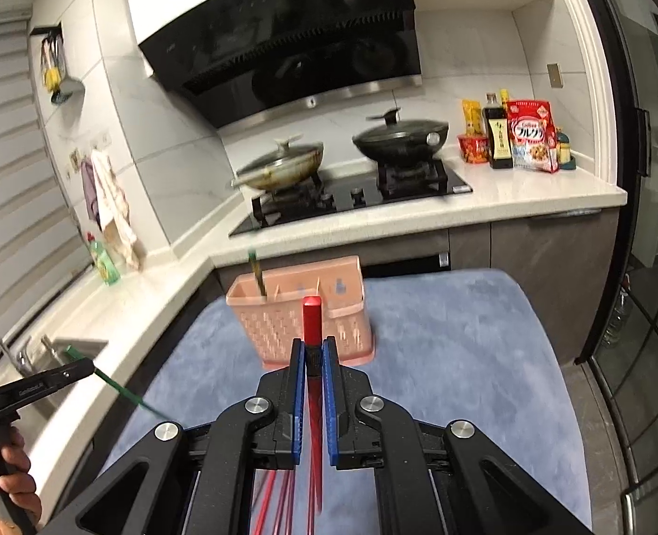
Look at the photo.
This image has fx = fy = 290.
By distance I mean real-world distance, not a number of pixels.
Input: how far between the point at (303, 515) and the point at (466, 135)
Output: Somewhere around 121.5 cm.
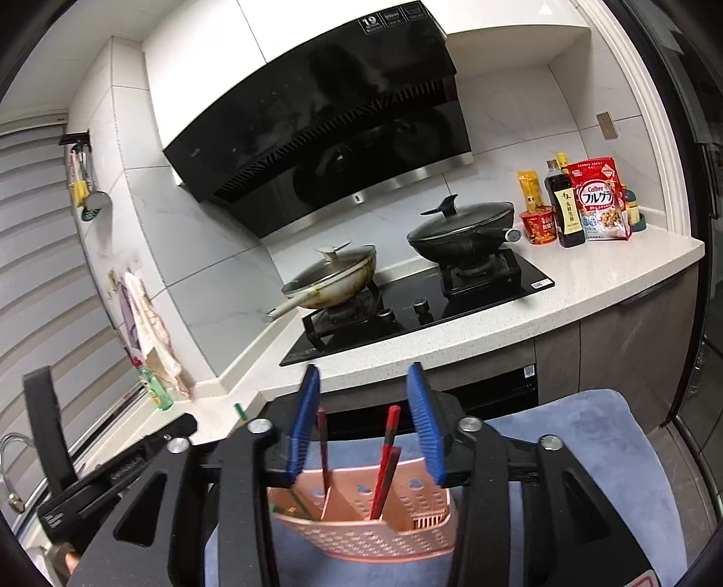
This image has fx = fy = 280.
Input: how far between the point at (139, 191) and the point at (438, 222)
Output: Somewhere around 87.2 cm.
